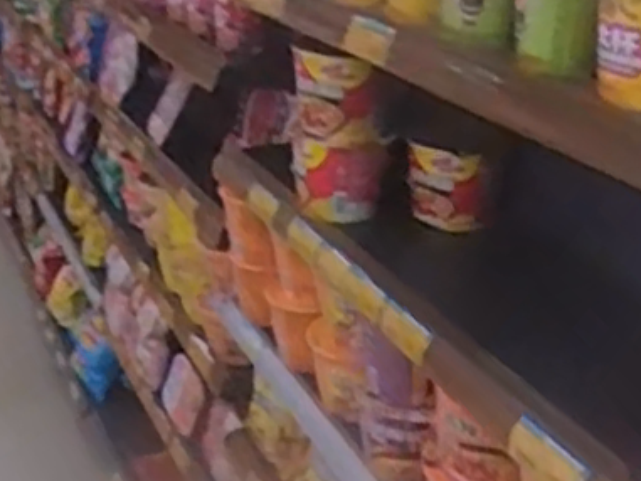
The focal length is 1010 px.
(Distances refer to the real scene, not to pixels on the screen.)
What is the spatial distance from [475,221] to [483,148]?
3.83 inches

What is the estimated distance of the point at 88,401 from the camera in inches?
98.94

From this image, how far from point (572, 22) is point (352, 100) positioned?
0.415 metres

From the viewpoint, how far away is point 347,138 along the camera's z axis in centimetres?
120.3

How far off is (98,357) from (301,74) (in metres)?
1.423

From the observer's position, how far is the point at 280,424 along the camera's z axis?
1.561m

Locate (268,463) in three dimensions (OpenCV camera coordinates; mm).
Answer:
(-82, 348, 1585)

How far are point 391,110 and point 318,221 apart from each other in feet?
0.539

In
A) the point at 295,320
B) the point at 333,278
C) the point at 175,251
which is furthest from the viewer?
the point at 175,251

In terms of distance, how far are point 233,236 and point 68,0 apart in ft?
4.212

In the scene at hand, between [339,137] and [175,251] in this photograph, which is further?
[175,251]

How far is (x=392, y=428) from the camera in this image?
1.126 meters

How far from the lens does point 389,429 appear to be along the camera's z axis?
1129 millimetres

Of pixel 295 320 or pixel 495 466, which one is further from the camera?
pixel 295 320

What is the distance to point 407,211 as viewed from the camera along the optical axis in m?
1.256

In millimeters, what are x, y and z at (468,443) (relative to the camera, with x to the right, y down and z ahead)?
(140, 193, 978)

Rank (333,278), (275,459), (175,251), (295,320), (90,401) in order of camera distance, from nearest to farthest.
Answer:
(333,278)
(295,320)
(275,459)
(175,251)
(90,401)

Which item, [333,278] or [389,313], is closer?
[389,313]

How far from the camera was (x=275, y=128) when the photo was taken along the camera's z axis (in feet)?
5.684

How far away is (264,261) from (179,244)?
421 millimetres

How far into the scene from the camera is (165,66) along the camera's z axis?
2006mm

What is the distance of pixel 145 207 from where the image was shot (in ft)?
6.699

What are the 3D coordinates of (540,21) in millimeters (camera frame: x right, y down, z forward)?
(175, -175, 814)
